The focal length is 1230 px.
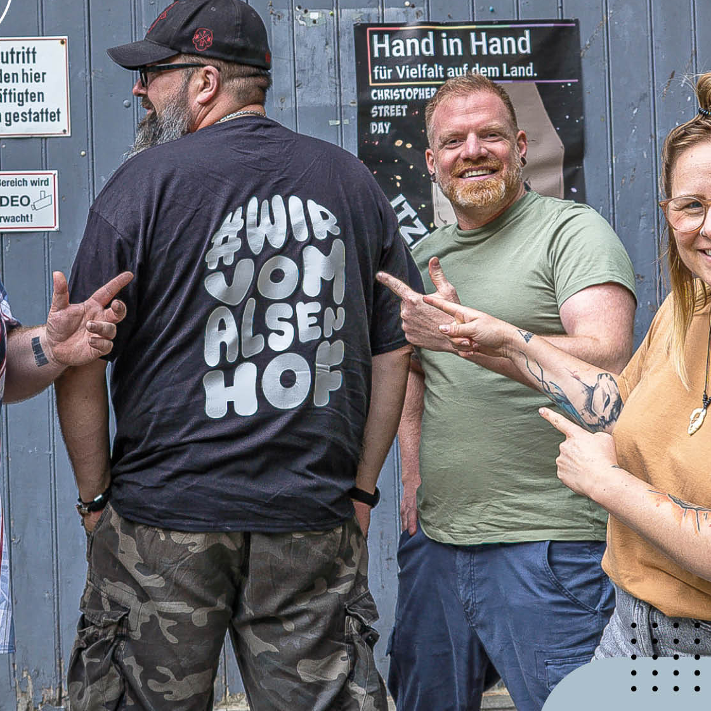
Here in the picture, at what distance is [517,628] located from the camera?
2.82 meters

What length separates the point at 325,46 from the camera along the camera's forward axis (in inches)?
170

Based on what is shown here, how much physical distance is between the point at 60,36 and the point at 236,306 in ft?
6.95

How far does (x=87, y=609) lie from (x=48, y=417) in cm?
176

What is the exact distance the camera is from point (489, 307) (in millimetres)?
2924

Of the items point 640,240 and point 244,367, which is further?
point 640,240

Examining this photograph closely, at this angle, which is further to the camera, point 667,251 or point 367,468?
point 367,468

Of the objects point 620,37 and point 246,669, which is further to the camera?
point 620,37

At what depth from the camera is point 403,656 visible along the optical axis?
3.02m

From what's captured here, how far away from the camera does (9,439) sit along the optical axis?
419cm

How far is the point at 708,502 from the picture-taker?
198 centimetres

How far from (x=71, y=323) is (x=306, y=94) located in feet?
6.78

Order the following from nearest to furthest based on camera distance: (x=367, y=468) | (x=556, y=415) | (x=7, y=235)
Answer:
(x=556, y=415), (x=367, y=468), (x=7, y=235)

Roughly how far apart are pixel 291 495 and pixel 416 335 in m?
0.43

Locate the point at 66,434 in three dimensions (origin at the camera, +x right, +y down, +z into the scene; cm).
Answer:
(-61, 17, 259)

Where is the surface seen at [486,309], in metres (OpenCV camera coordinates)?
(0.31, -0.11, 2.93)

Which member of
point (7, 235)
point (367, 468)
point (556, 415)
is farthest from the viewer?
point (7, 235)

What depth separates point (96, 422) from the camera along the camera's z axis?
2.60 metres

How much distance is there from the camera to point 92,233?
250cm

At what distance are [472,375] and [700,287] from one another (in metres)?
0.79

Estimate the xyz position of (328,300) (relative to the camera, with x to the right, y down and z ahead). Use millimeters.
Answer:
(-57, -113, 2553)

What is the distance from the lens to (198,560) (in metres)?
2.45

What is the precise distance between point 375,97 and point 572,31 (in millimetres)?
739
